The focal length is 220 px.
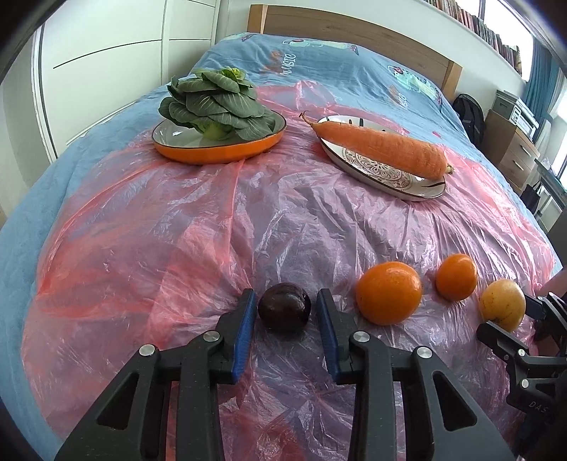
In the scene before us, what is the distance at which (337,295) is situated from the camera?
12.5cm

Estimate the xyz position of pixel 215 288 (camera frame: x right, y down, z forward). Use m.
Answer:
(-0.036, 0.026, 0.107)

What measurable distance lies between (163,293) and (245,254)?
0.172 ft

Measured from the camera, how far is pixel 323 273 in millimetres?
132

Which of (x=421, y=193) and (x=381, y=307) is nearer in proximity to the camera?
(x=381, y=307)

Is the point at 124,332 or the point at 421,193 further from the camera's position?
the point at 421,193

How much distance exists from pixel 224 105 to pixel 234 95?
0.072 feet

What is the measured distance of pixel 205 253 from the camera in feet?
0.386

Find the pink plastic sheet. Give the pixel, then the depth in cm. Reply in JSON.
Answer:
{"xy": [198, 227], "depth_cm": 12.8}

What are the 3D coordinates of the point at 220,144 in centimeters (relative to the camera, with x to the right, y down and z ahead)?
(-7.3, -10.9, 22.6)

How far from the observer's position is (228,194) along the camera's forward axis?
0.512ft

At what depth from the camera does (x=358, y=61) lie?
0.669 m

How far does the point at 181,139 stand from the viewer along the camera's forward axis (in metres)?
0.220

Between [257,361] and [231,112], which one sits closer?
[257,361]

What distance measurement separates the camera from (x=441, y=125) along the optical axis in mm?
731

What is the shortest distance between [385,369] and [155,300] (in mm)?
103

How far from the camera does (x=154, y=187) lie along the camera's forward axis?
0.501 ft

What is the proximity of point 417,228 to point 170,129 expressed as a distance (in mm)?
300

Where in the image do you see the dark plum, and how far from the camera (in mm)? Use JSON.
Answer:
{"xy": [284, 307], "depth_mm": 101}
